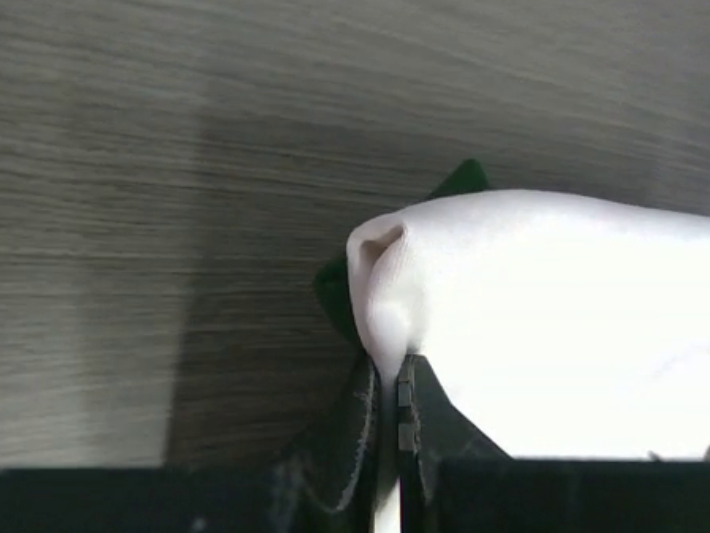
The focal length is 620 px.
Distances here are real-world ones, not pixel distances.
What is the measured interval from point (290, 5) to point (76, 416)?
150mm

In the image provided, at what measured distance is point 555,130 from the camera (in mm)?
285

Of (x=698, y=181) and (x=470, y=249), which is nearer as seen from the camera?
(x=470, y=249)

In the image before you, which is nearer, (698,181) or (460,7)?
(460,7)

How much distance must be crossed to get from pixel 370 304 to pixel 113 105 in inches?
4.13

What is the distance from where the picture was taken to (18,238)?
0.184 meters

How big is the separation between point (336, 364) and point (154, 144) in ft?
0.343

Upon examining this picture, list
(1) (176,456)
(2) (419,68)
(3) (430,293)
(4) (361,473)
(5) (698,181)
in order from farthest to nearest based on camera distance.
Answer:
(5) (698,181) → (2) (419,68) → (1) (176,456) → (3) (430,293) → (4) (361,473)

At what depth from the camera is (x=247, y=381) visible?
0.745ft

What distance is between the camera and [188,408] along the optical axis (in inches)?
8.57

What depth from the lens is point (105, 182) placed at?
19.3cm

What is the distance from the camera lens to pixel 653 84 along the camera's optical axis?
0.318 meters

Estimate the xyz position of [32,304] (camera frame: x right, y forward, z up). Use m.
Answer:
(-0.094, 0.188, -0.011)

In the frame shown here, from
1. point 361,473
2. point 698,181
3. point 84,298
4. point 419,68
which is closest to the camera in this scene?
point 361,473

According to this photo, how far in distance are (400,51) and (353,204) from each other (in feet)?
0.199

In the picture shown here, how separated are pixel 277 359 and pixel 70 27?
12.4cm

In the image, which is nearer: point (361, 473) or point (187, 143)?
point (361, 473)

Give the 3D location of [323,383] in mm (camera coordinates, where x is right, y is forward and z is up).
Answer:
(-12, 243, -46)

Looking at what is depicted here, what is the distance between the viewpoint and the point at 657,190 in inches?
13.14

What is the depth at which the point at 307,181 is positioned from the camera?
0.226 m

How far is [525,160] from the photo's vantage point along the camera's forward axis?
279 mm

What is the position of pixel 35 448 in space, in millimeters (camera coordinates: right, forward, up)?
(-97, 195, -56)

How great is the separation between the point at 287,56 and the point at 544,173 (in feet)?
0.445
